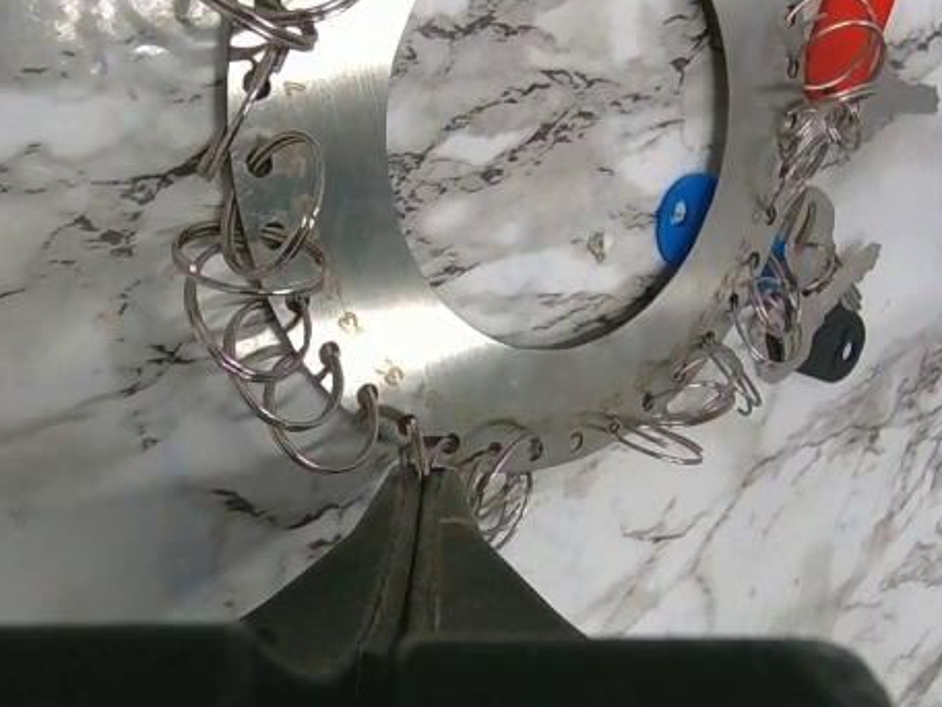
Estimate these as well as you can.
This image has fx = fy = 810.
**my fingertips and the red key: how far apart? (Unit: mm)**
about 151 millimeters

